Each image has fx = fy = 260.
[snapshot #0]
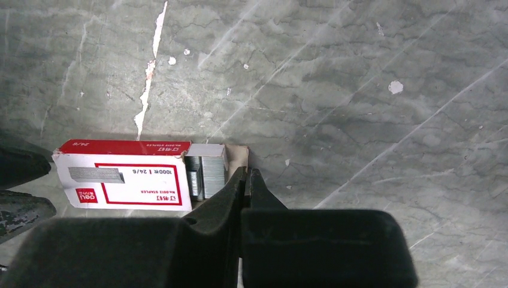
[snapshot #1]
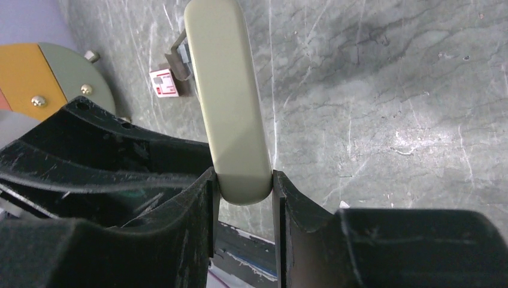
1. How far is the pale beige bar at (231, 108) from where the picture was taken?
12.4 cm
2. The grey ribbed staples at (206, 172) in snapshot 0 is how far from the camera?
14.2 cm
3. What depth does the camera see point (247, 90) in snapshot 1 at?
12.2 cm
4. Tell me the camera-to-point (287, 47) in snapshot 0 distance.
12.3 cm
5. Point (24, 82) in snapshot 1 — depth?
46.3 cm
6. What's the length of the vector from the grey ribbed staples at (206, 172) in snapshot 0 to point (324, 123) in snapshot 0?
6.9 cm
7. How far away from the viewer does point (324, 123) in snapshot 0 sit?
14.0 cm
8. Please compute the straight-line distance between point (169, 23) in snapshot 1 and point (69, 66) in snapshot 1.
32.5 cm
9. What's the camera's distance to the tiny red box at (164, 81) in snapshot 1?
34.7 cm
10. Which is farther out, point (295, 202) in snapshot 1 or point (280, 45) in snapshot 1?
Point (280, 45) in snapshot 1
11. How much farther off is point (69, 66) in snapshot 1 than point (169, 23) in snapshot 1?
19.1 cm
